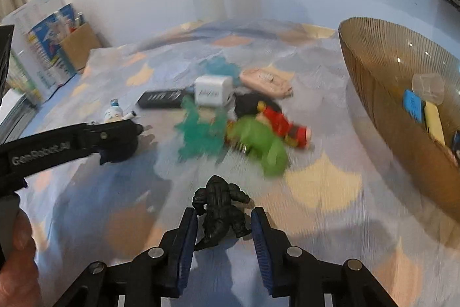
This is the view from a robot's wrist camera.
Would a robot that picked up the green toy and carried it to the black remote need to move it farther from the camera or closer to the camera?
farther
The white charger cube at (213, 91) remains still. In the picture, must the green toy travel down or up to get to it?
up
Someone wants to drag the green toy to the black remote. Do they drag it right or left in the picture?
left
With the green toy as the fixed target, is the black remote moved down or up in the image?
down
